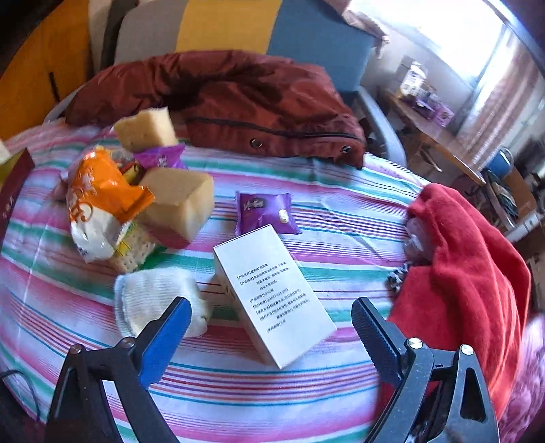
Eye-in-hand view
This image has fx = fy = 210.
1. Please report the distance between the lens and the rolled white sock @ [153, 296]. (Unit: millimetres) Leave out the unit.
127
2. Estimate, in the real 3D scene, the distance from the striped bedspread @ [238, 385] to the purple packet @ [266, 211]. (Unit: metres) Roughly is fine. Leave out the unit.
0.16
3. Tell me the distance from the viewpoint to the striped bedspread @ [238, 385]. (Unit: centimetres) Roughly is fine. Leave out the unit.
14
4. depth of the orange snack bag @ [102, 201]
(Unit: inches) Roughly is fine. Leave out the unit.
5
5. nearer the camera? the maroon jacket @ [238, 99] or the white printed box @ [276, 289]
white printed box
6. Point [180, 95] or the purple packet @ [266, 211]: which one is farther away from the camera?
point [180, 95]
